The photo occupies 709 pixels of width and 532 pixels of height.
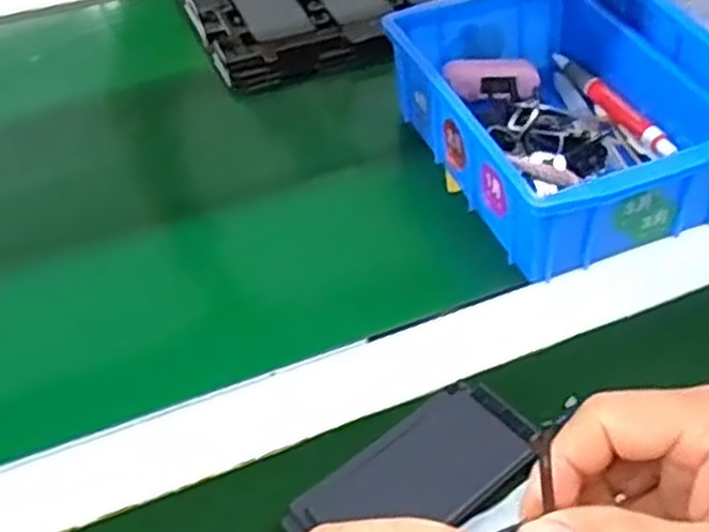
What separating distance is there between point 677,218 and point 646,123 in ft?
0.240

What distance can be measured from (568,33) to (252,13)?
0.224 metres

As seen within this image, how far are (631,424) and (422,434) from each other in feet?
0.428

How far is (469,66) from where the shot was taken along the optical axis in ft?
1.739

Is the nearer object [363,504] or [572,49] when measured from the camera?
[363,504]

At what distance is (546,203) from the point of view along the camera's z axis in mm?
385

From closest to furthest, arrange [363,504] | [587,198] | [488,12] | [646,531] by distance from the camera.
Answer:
1. [646,531]
2. [363,504]
3. [587,198]
4. [488,12]

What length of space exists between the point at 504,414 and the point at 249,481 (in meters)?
0.111

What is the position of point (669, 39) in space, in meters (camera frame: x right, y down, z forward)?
(0.180, -0.130, 0.468)

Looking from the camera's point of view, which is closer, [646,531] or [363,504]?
[646,531]

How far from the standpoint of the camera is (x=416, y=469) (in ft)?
1.123

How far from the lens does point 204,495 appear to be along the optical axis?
0.364m

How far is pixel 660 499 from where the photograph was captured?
0.868 feet

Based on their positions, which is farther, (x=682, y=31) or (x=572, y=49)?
(x=572, y=49)

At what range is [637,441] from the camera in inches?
9.18

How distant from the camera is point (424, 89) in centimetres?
49.4

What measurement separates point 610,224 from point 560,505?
0.211 meters

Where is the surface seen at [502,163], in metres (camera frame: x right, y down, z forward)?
(0.073, -0.050, 0.412)

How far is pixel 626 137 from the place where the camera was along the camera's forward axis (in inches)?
19.38

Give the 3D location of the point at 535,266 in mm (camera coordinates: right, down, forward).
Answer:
(92, 0, 425)

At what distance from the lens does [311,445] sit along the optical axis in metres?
0.374

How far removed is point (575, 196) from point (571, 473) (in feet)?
0.574

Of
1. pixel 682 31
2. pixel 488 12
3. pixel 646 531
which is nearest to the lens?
pixel 646 531
